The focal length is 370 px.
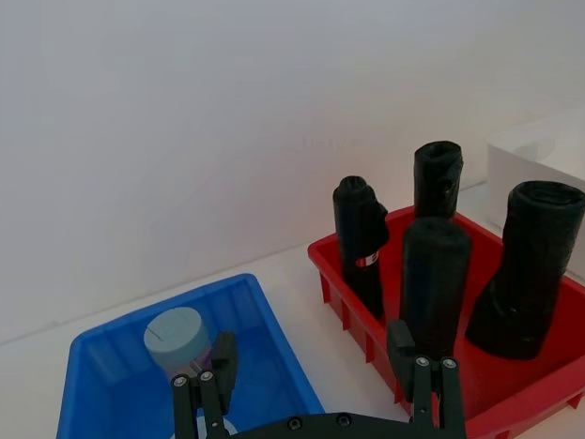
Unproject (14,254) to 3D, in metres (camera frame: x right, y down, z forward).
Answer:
(-0.294, 0.037, 0.392)

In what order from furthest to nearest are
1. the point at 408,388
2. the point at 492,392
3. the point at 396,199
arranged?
the point at 396,199
the point at 492,392
the point at 408,388

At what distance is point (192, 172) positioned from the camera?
16.62 inches

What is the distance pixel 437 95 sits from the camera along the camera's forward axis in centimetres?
49.4

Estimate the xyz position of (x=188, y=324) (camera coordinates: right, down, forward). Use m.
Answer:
(-0.087, 0.087, 0.310)

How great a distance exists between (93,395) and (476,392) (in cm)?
32.7

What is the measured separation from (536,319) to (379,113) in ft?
0.969

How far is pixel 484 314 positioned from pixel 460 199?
282mm

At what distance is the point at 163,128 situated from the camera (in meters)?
0.390

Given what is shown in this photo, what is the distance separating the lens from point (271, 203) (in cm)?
48.0

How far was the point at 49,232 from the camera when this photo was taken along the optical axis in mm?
394

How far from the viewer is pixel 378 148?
501mm

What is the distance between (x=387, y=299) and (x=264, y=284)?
0.504 feet

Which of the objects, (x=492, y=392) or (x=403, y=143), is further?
(x=403, y=143)

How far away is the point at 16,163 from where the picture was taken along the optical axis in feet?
1.165

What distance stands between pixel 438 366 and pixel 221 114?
0.336 metres

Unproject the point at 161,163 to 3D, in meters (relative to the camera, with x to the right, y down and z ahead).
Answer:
(-0.143, -0.061, 0.406)

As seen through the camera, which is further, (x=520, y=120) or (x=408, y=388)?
(x=520, y=120)

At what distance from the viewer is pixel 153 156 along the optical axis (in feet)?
1.309

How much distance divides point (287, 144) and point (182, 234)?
0.169 metres

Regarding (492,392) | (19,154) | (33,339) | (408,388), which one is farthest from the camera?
(33,339)

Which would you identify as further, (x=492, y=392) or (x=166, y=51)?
(x=166, y=51)

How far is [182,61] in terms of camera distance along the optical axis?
36.8 cm
